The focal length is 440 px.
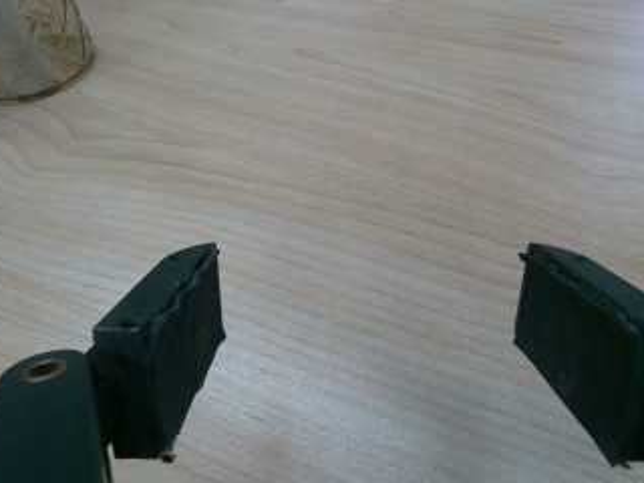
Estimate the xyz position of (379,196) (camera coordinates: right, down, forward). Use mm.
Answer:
(24, -19, 185)

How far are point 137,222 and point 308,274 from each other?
0.077m

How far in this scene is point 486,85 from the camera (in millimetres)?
226

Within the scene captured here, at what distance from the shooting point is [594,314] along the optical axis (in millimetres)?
72

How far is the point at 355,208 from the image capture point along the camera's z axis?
0.596ft

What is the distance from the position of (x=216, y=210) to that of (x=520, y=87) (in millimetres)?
165

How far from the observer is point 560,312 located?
8.1 centimetres

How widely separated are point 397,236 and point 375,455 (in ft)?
0.263

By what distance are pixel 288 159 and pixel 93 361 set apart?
145mm

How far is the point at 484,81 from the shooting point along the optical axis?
22.7 centimetres

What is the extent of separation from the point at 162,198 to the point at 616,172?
19.7 cm

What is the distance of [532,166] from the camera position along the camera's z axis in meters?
0.190

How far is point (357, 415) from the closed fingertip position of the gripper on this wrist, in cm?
5.1

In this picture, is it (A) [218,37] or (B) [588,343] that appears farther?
(A) [218,37]

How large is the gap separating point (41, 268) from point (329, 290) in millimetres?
114

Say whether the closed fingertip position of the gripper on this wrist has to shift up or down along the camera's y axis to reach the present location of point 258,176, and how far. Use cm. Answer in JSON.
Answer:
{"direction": "up", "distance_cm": 3.6}

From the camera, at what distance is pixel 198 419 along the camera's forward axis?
13.5cm

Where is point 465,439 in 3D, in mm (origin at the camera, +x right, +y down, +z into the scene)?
(42, 58, 127)

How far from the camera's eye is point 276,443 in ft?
0.427

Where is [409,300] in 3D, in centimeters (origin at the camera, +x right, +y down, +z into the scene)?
(3.1, 2.1, 15.5)

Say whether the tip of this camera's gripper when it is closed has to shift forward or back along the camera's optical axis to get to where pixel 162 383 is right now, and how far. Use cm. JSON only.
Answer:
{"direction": "back", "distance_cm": 4.2}

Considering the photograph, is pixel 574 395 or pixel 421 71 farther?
pixel 421 71

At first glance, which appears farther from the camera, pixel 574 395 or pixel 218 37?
pixel 218 37

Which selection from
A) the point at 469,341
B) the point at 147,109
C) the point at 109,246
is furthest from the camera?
the point at 147,109

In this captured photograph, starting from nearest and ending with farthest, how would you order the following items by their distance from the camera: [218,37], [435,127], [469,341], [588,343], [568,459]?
[588,343]
[568,459]
[469,341]
[435,127]
[218,37]

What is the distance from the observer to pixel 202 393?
140 mm

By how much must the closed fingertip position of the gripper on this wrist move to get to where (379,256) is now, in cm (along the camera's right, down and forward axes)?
(1.1, -0.1, 5.5)
